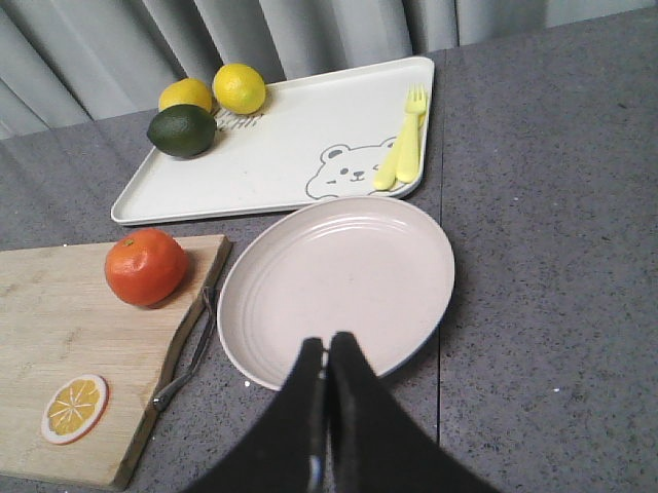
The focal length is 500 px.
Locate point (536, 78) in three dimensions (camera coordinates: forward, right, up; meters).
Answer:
(0.557, 0.230, 0.171)

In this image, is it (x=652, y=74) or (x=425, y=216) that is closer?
(x=425, y=216)

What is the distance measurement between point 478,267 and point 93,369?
33.2 centimetres

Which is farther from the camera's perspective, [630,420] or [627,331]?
[627,331]

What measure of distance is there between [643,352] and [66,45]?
0.829m

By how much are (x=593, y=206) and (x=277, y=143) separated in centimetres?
36.0

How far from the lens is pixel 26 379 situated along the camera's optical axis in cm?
44.9

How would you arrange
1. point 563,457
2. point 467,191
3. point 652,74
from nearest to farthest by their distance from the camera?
point 563,457 < point 467,191 < point 652,74

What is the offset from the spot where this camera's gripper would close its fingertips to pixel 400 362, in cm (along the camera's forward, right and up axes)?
(21.7, 4.6, -5.2)

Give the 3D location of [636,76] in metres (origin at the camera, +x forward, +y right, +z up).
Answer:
(0.508, 0.310, 0.157)

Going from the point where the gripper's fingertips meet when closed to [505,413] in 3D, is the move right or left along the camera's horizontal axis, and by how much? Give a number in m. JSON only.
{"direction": "right", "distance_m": 0.108}

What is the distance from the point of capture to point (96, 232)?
0.614m

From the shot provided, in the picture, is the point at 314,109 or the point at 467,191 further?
the point at 314,109

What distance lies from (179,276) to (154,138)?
0.256 m

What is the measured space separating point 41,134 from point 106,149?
0.212 meters

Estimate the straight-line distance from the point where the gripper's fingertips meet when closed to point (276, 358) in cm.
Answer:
28.6

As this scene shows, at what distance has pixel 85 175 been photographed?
0.729m

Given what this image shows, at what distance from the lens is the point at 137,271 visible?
1.423 ft

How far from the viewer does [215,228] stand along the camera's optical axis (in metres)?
0.545

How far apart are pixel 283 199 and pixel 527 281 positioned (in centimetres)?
26.4

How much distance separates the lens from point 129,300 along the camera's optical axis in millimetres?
447

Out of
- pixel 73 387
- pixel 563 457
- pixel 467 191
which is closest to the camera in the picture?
pixel 563 457

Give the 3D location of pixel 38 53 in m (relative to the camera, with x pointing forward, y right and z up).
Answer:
(0.797, -0.448, 0.282)

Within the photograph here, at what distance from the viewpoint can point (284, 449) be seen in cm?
7.1

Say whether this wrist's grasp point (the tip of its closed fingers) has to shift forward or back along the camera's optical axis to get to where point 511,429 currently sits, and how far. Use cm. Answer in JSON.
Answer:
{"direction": "forward", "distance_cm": 19.2}

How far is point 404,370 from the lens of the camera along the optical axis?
0.358 metres

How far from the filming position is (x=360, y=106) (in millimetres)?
625
